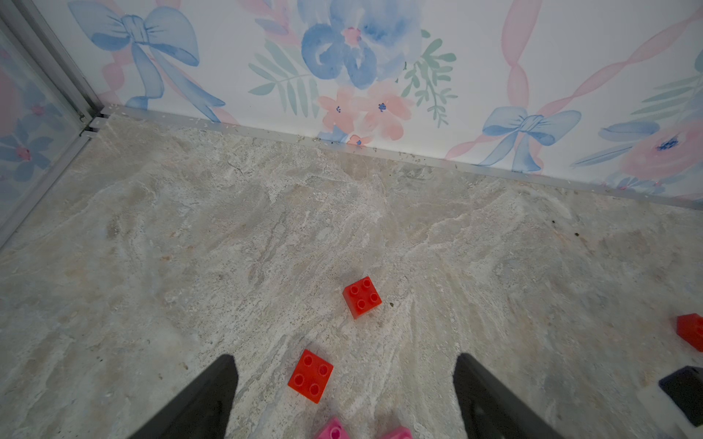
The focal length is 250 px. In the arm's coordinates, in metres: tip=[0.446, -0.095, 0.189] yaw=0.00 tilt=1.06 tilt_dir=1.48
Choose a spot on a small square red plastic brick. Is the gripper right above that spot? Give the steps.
Small square red plastic brick: at (313, 369)
Where the gripper would land: (319, 382)
Offset right in the picture ≈ -0.005 m
Offset up in the picture ≈ 0.009 m
Picture right, in the arm's axes = (cos(yaw), sin(yaw)) = (cos(0.00), sin(0.00)) = (1.000, 0.000)
Picture up, in the arm's axes = (-sin(yaw), cos(yaw)) = (0.000, 1.000)
Move = offset right · picture right + offset up · picture up = -0.005 · (1.000, 0.000) + 0.009 · (0.000, 1.000) = (-0.005, 0.009) m
Target = tip + move = (0.446, -0.095) + (-0.005, 0.009) = (0.441, -0.086) m
Length of the move = √((-0.005)² + 0.009²) = 0.010 m
Lined up (within 0.02 m)? 0.010 < 0.02, so yes
